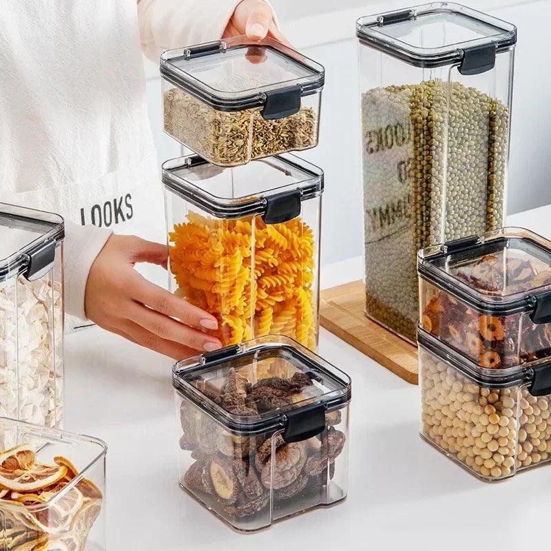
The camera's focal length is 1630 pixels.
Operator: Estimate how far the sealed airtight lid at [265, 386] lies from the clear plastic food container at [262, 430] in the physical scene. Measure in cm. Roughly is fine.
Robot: 5 centimeters
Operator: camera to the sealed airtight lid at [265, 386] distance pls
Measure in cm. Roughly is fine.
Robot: 119 centimeters
